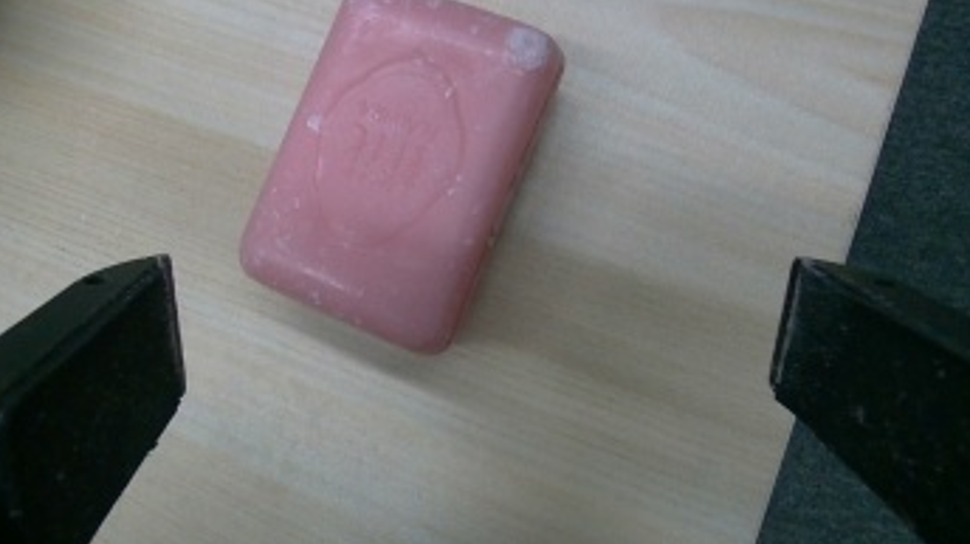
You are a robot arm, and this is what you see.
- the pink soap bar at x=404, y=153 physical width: 5.1cm
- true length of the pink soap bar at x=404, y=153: 7.3cm
